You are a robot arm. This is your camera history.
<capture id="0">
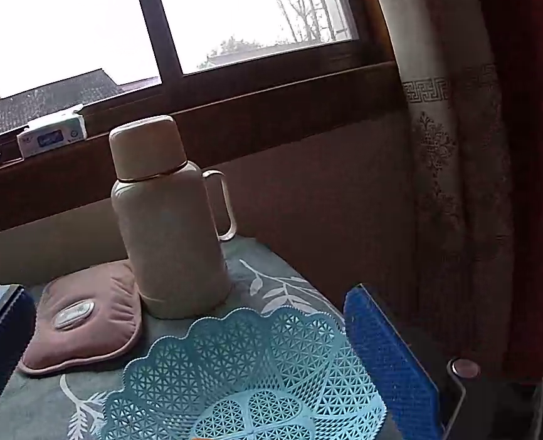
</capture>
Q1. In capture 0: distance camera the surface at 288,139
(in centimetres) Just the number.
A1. 77.7

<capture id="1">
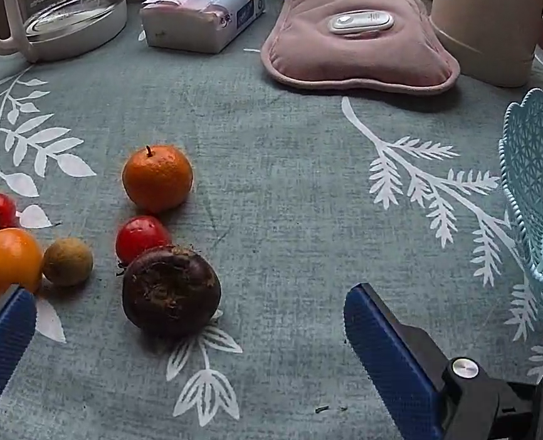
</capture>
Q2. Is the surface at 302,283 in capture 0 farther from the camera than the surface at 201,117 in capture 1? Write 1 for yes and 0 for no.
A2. 1

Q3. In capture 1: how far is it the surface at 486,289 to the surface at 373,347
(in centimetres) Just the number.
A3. 11.4

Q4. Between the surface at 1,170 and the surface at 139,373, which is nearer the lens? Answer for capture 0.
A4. surface at 139,373

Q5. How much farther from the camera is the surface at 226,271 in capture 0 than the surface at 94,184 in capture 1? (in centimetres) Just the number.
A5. 27.2

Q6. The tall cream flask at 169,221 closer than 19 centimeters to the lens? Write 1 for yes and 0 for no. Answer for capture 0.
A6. 0

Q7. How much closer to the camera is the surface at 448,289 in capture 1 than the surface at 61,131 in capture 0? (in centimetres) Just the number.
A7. 41.4

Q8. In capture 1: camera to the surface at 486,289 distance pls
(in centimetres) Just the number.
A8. 17.7

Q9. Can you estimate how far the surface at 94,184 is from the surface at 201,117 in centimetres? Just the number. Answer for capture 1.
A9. 9.2

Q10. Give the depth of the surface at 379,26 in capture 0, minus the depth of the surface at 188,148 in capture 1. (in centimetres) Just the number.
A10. 61.7

